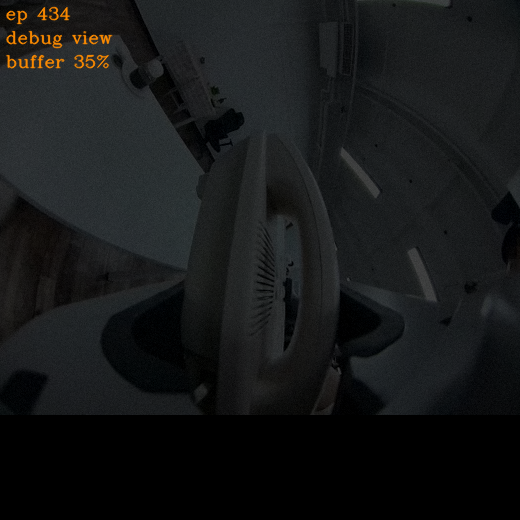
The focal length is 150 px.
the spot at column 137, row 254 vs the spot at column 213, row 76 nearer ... spot at column 137, row 254
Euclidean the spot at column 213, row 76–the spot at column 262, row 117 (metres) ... 1.20
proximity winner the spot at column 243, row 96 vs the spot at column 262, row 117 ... spot at column 243, row 96
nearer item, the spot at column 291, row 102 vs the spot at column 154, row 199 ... spot at column 154, row 199
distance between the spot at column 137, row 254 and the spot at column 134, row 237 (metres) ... 0.04
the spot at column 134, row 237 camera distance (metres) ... 0.28
